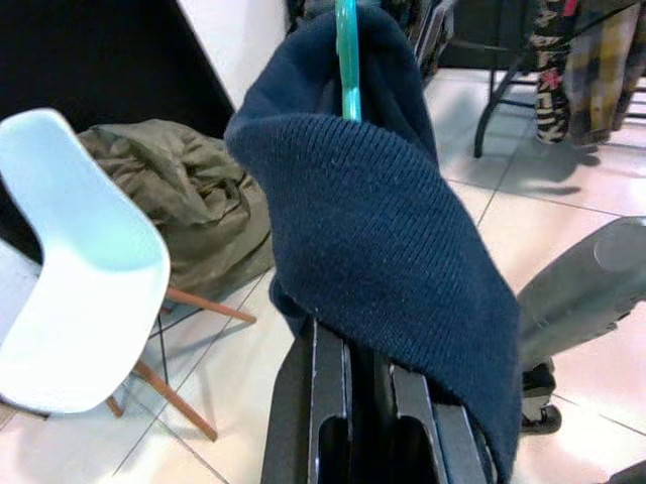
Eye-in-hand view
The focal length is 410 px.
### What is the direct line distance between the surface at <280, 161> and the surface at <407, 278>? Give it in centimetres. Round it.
Approx. 4 centimetres

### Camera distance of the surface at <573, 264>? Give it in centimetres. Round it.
Approx. 41 centimetres

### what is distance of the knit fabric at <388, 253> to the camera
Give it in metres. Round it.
Approx. 0.07 metres

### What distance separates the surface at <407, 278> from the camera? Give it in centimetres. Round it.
Approx. 7 centimetres

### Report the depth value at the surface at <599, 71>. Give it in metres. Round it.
Approx. 0.90 metres

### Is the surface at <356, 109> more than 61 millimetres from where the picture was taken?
Yes

